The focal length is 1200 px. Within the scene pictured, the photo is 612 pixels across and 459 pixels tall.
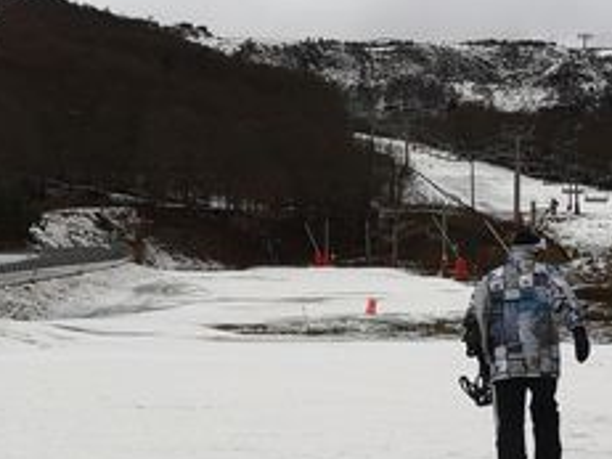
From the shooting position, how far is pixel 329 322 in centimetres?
3826

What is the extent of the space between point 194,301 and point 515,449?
136 feet

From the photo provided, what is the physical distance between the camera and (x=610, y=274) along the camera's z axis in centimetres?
7158

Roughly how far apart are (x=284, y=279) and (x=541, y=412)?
5129cm

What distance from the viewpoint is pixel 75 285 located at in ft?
175

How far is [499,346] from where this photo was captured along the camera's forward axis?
8.01 metres

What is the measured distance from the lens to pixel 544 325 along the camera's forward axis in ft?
26.2

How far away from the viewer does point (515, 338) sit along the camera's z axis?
7.96 meters

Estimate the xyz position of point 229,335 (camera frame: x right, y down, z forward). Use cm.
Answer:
(-223, 308, 3476)

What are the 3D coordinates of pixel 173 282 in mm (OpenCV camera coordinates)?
(-6130, 2463, 55516)

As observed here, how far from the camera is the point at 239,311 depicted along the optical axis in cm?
4264

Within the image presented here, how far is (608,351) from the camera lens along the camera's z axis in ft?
91.9

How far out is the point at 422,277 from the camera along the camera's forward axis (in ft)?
197

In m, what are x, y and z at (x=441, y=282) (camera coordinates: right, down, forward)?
(6.20, 2.45, 55.54)

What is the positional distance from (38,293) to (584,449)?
4138 centimetres

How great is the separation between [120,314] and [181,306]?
237 cm
